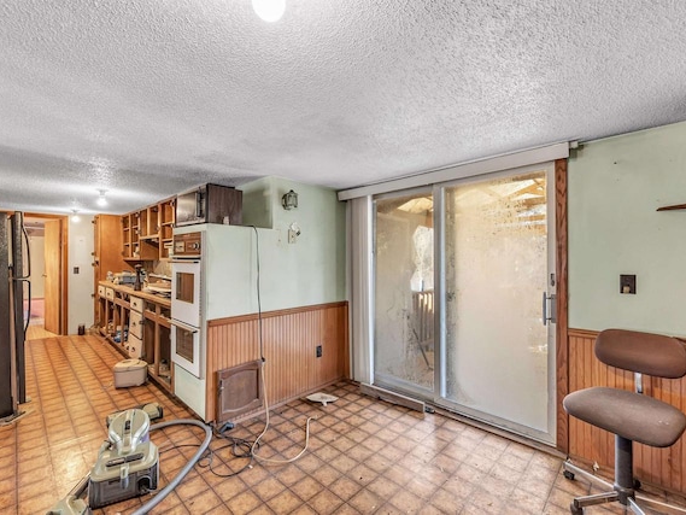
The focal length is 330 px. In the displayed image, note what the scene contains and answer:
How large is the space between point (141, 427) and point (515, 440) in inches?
102

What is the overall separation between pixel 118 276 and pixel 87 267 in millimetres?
1542

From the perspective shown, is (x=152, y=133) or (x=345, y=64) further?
(x=152, y=133)

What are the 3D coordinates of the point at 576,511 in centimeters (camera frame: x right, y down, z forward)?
(123, 134, 176)

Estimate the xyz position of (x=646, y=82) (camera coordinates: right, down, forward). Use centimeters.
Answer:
(137, -79, 151)

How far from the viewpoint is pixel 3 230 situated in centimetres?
282

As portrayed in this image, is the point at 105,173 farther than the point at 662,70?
Yes

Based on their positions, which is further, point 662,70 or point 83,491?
point 83,491

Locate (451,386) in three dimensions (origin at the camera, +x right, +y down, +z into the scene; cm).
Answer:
(98, 116, 300)

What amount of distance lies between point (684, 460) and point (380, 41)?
2.77 metres

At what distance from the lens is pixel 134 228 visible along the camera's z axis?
531cm

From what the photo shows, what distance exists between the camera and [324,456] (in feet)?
7.56

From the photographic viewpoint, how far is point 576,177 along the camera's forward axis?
2.29 meters

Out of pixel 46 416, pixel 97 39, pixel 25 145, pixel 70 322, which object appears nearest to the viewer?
pixel 97 39

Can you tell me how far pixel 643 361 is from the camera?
1906 millimetres

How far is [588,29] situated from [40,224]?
34.9 ft

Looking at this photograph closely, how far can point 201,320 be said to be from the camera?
2700 millimetres

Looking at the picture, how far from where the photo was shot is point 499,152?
2489 mm

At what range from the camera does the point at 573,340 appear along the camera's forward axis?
2.31 m

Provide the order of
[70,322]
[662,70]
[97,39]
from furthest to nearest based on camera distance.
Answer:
[70,322], [662,70], [97,39]

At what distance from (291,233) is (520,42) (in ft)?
8.05

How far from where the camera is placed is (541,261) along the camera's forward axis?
2493 mm

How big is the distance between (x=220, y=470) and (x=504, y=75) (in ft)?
8.93
